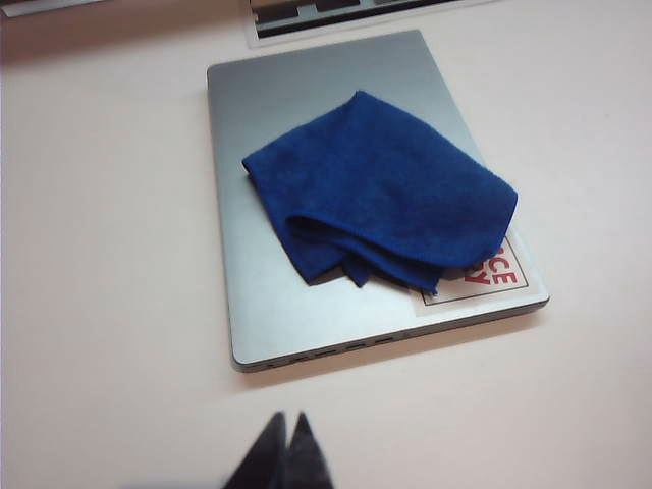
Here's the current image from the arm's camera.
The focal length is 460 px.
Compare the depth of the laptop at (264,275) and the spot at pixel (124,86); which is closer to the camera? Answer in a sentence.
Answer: Checking the laptop at (264,275) against the spot at pixel (124,86), the one with less depth is the laptop at (264,275).
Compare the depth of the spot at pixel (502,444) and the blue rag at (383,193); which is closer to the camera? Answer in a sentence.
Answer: Checking the spot at pixel (502,444) against the blue rag at (383,193), the one with less depth is the spot at pixel (502,444).
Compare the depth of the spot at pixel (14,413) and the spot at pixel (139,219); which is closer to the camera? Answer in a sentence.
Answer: Checking the spot at pixel (14,413) against the spot at pixel (139,219), the one with less depth is the spot at pixel (14,413).
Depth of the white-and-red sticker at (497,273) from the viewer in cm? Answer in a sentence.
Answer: Looking through the camera, the white-and-red sticker at (497,273) is about 33.8 centimeters away.
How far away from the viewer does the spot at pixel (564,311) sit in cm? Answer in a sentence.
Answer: Seen from the camera, the spot at pixel (564,311) lies at a depth of 34.1 centimeters.
